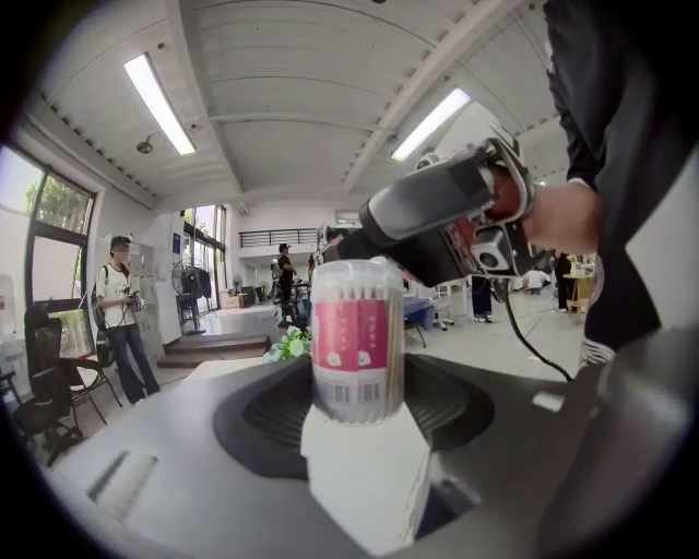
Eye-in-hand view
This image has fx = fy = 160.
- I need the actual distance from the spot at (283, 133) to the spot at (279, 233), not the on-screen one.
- 5.97 m.
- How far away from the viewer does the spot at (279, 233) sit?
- 6.98 m.
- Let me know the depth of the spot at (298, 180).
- 2.66 m.
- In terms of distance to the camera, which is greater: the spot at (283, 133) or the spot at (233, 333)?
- The spot at (233, 333).
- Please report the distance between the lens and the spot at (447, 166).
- 0.07 m.
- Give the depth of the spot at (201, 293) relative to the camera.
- 3.26 m.
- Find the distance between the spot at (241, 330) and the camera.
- 2.76 m.
